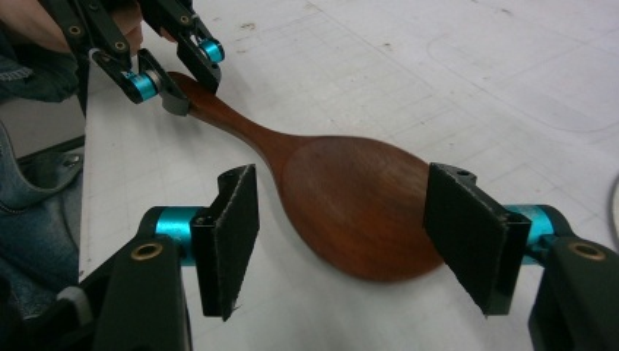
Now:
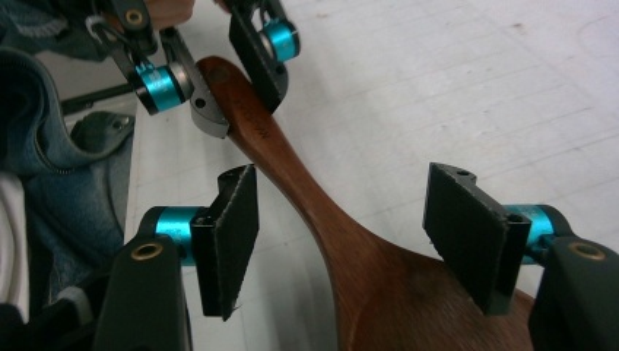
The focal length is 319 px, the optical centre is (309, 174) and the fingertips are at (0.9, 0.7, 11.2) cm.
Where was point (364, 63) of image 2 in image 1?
[273, 83]
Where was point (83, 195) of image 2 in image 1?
[40, 228]
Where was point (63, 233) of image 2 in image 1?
[20, 264]
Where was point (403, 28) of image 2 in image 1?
[304, 54]
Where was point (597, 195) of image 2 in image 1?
[433, 150]
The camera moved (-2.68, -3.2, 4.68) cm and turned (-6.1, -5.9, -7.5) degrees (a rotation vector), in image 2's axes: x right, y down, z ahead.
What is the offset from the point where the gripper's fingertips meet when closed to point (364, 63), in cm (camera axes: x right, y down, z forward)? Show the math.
Match in image 1: (273, 83)
Lens distortion: small
Without the rotation = (273, 83) rotated by (6.1, 5.9, 7.5) degrees = (320, 44)
Shift in x = 320 − 364 = -44 px
Pixels from centre = 320 − 309 = 11 px
Depth = (focal length × move right − pixels from centre × move ahead) / shift = (319 × (-2.68) − 11 × 4.68) / (-44) = (-854.92 − 51.48) / (-44) = -906.4 / (-44) = 20.6 cm
Right of the camera = (x − centre x) × depth / focal length = (364 − 309) × 20.6 / 319 = 3.6 cm
Down from the camera = (y − centre y) × depth / focal length = (63 − 174) × 20.6 / 319 = -7.2 cm
From the fingertips = (right, down, depth) − fingertips = (3.6, -7.2, 20.6) − (0.9, 0.7, 11.2) = (2.7, -7.9, 9.4) cm
Between the fingers? no
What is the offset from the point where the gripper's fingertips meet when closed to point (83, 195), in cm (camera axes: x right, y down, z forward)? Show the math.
Match in image 1: (40, 228)
Lens distortion: small
Without the rotation = (40, 228) rotated by (6.1, 5.9, 7.5) degrees = (91, 160)
Shift in y = 160 − 195 = -35 px
Pixels from centre = 160 − 174 = -14 px
Depth = (focal length × move down − pixels from centre × move ahead) / shift = (319 × (-3.2) − (-14) × 4.68) / (-35) = (-1020.8 − (-65.52)) / (-35) = -955.28 / (-35) = 27.3 cm
Right of the camera ≈ -19.6 cm
Down from the camera ≈ 1.8 cm
From the fingertips = (right, down, depth) − fingertips = (-19.6, 1.8, 27.3) − (0.9, 0.7, 11.2) = (-20.5, 1.1, 16.1) cm
Between the fingers? no
